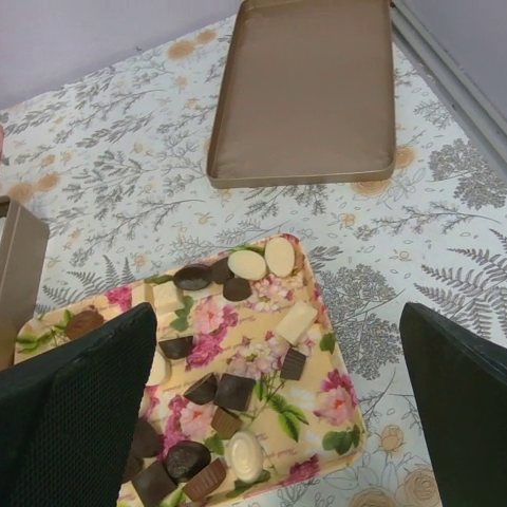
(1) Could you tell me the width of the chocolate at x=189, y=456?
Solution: 0.033 metres
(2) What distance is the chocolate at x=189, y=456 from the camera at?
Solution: 0.357 metres
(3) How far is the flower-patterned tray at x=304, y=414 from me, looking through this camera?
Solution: 0.370 metres
